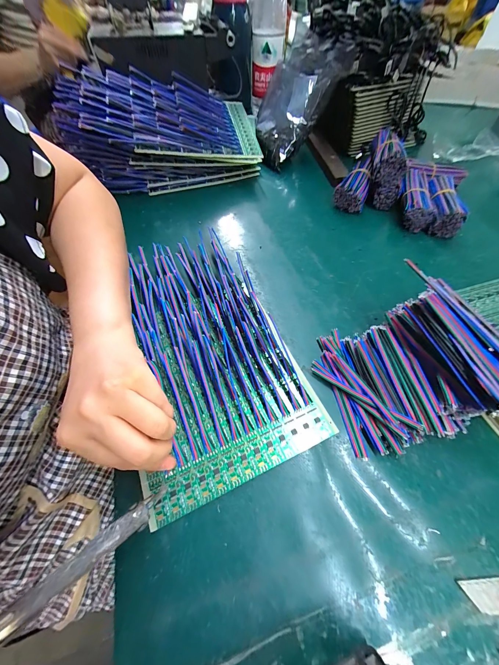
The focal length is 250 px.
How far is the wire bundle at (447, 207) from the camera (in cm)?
36.4
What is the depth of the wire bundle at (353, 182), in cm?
38.2
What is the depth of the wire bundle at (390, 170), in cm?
37.9
